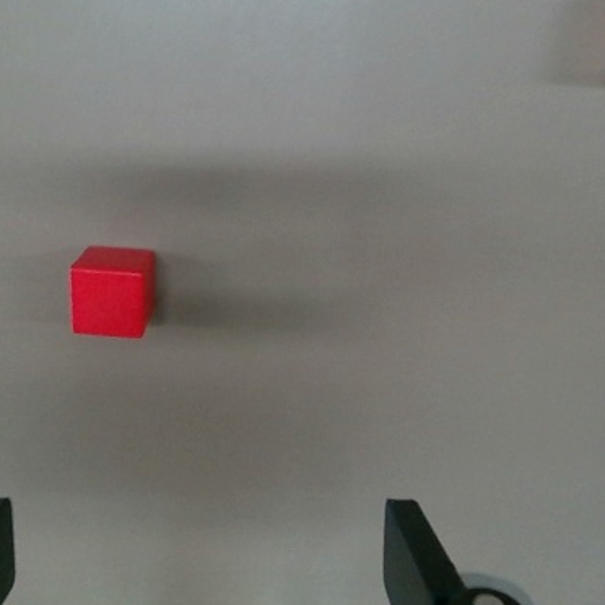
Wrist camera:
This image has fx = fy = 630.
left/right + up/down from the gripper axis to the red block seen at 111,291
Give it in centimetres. Left by 8 centimetres and up by 3 centimetres
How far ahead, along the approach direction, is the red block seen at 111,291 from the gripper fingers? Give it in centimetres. Roughly 26 centimetres
